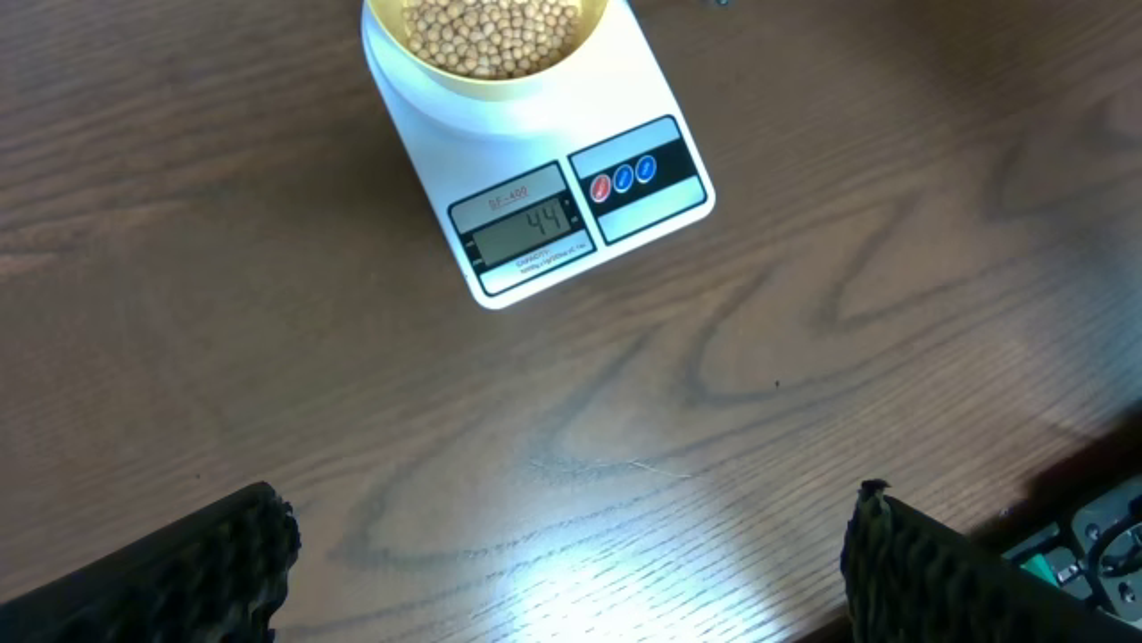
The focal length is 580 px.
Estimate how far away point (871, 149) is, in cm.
36.9
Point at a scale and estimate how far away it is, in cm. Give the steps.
Pixel: (561, 170)
Edges: (415, 165), (654, 57)
Size in the image = sqrt((654 - 415)^2 + (165 - 57)^2) = 262 px
True size: about 15.0 cm
Distance = focal length * true size / size in the image = 580 * 15.0 / 262 = 33.2 cm
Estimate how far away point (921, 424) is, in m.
0.353
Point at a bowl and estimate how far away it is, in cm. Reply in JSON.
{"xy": [477, 88], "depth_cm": 26.9}
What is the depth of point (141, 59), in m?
0.327
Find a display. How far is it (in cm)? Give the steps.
Pixel: (532, 225)
Edges: (478, 251), (565, 212)
Size in the image = sqrt((565 - 478)^2 + (251 - 212)^2) = 95 px
True size: about 5.3 cm
Distance = focal length * true size / size in the image = 580 * 5.3 / 95 = 32.4 cm
